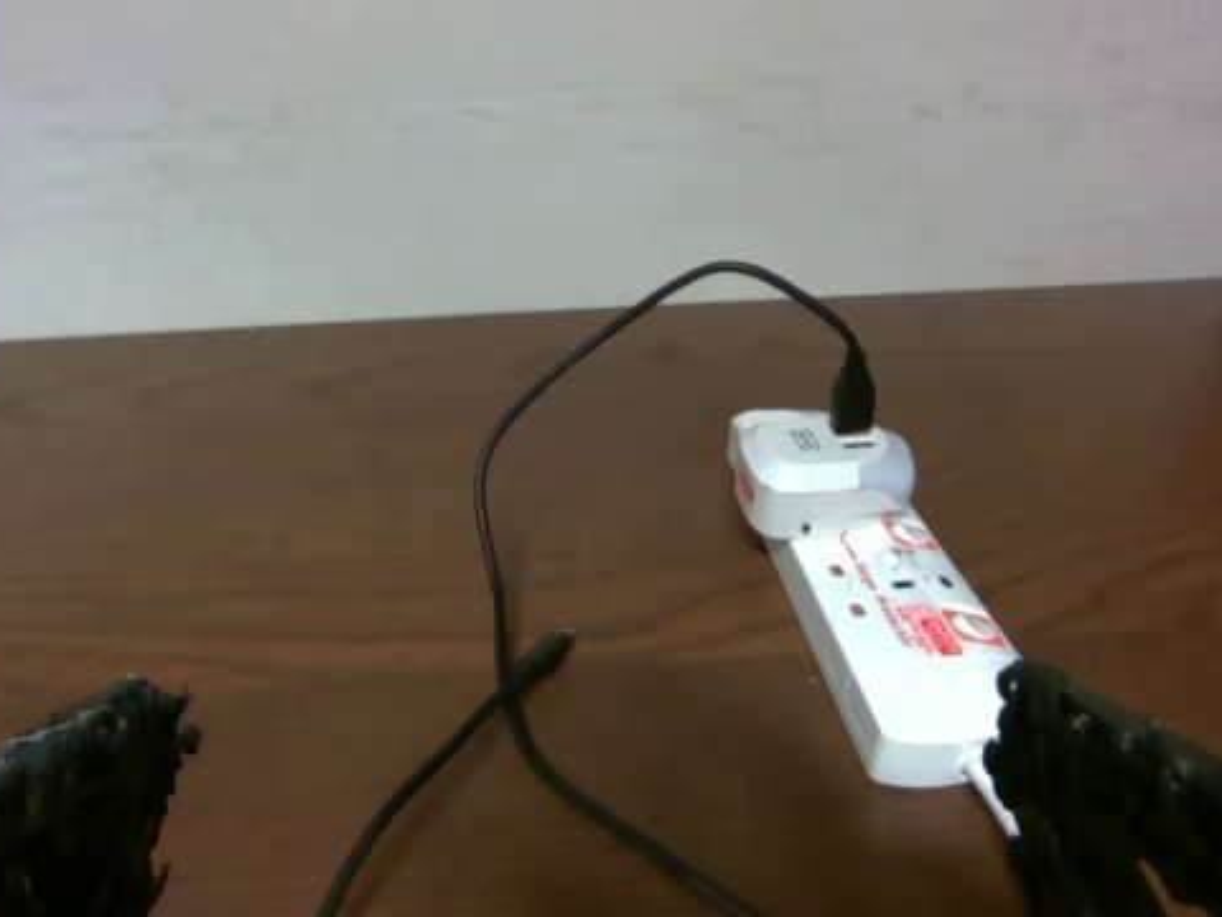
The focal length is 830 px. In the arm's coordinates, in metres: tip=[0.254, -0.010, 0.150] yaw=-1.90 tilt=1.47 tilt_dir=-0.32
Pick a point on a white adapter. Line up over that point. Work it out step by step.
White adapter: pixel (808, 464)
Spot straight below the gripper: below the picture
Offset right in the picture: about 0.090 m
Offset up in the picture: about 0.222 m
Picture right, in the arm's axes = (cos(yaw), sin(yaw)) = (cos(-1.90), sin(-1.90)) = (-0.323, -0.946)
Picture up, in the arm's axes = (-sin(yaw), cos(yaw)) = (0.946, -0.323)
Move = offset right * picture right + offset up * picture up = 0.090 * (-0.323, -0.946) + 0.222 * (0.946, -0.323) = (0.181, -0.157) m
New position = tip + move = (0.254, -0.010) + (0.181, -0.157) = (0.435, -0.167) m
Length of the move = sqrt(0.181^2 + (-0.157)^2) = 0.240 m
Lined up before moving (within 0.02 m)? 0.240 >= 0.02, so no
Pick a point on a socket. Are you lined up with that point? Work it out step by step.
Socket: pixel (892, 635)
Spot straight below the gripper: below the picture
Offset right in the picture: about 0.107 m
Offset up in the picture: about 0.156 m
Picture right, in the arm's axes = (cos(yaw), sin(yaw)) = (cos(-1.90), sin(-1.90)) = (-0.323, -0.946)
Picture up, in the arm's axes = (-sin(yaw), cos(yaw)) = (0.946, -0.323)
Move = offset right * picture right + offset up * picture up = 0.107 * (-0.323, -0.946) + 0.156 * (0.946, -0.323) = (0.113, -0.152) m
New position = tip + move = (0.254, -0.010) + (0.113, -0.152) = (0.367, -0.162) m
Length of the move = sqrt(0.113^2 + (-0.152)^2) = 0.189 m
Lined up (within 0.02 m)? 0.189 >= 0.02, so no
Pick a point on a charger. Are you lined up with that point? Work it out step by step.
Charger: pixel (484, 510)
Spot straight below the gripper: below the picture
Offset right in the picture: about -0.051 m
Offset up in the picture: about 0.272 m
Picture right, in the arm's axes = (cos(yaw), sin(yaw)) = (cos(-1.90), sin(-1.90)) = (-0.323, -0.946)
Picture up, in the arm's axes = (-sin(yaw), cos(yaw)) = (0.946, -0.323)
Move = offset right * picture right + offset up * picture up = -0.051 * (-0.323, -0.946) + 0.272 * (0.946, -0.323) = (0.274, -0.040) m
New position = tip + move = (0.254, -0.010) + (0.274, -0.040) = (0.528, -0.050) m
Length of the move = sqrt(0.274^2 + (-0.040)^2) = 0.277 m
Lined up (within 0.02 m)? 0.277 >= 0.02, so no
